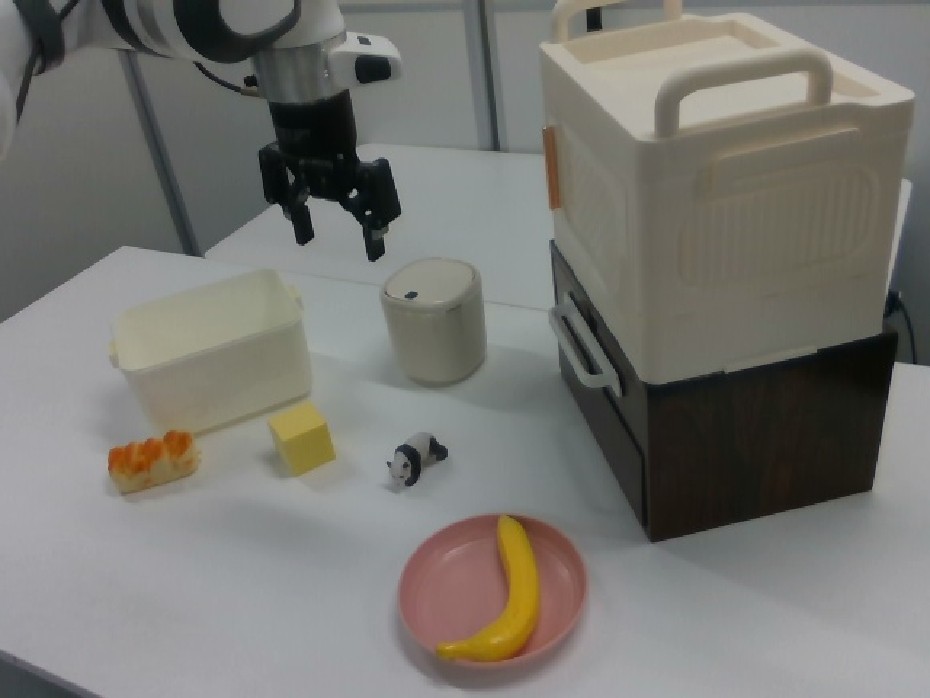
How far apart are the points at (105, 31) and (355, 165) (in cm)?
23.5
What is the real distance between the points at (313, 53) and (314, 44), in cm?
0.7
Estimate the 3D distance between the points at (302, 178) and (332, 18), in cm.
15.7
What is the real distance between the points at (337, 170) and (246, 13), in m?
0.190
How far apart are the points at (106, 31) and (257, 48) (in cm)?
12.6
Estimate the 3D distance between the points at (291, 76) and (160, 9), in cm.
12.9
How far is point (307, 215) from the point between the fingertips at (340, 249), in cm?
5.2
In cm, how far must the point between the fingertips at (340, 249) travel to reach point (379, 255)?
5.5
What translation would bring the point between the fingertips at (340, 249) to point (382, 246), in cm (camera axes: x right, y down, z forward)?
4.6, 0.1, -3.0
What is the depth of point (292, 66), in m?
0.752
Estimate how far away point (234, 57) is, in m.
0.689
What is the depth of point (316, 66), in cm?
75.7
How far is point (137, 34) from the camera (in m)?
0.693
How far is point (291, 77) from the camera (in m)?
0.758
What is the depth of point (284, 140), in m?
0.808
